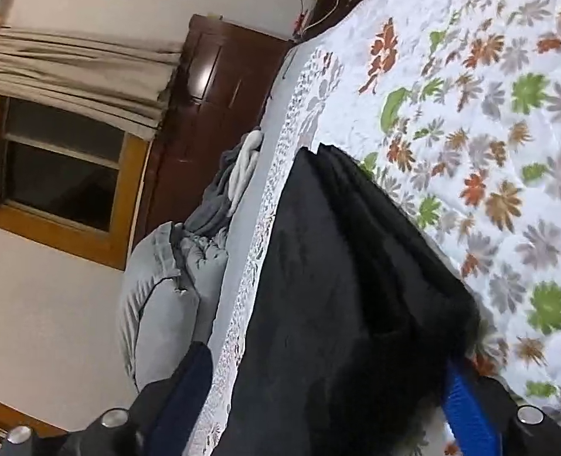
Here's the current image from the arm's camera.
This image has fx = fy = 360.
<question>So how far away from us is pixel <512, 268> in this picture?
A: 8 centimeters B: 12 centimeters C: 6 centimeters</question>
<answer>A</answer>
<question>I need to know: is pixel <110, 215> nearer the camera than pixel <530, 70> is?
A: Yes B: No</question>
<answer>B</answer>
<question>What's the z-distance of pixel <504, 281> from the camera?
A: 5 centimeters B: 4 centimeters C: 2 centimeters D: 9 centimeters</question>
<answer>D</answer>
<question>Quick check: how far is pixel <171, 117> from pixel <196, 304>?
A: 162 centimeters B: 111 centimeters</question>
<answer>B</answer>
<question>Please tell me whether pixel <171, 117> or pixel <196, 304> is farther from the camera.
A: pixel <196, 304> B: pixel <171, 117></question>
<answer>B</answer>
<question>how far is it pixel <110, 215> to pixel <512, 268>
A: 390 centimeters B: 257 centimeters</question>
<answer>B</answer>
